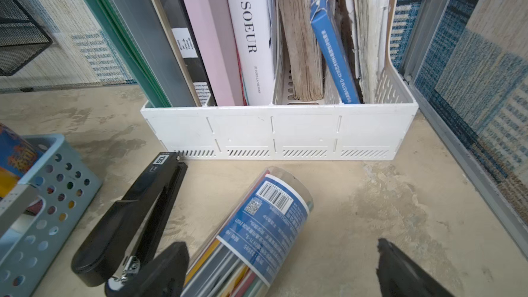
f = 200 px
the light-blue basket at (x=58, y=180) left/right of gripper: Left.
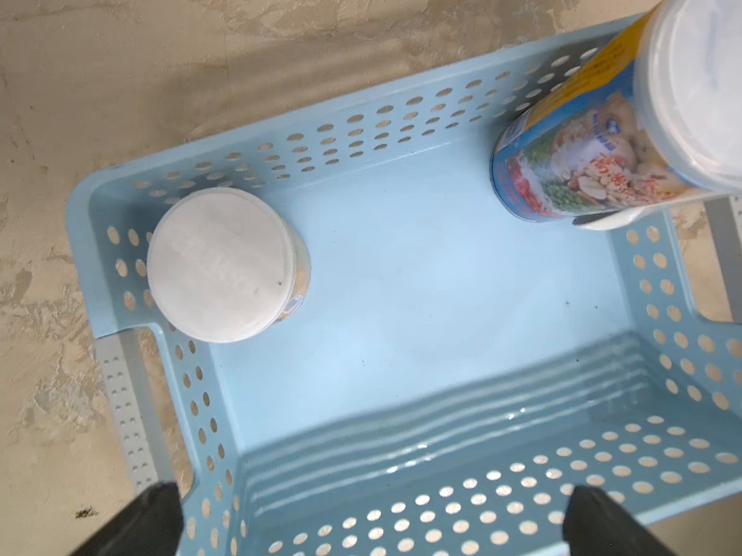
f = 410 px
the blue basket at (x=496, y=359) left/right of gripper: Right.
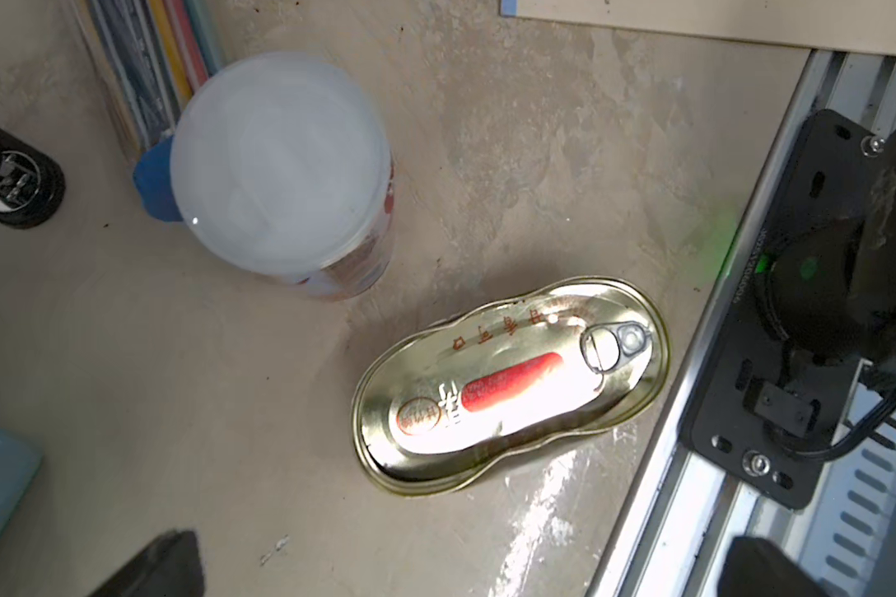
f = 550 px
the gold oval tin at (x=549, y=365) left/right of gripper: Right.
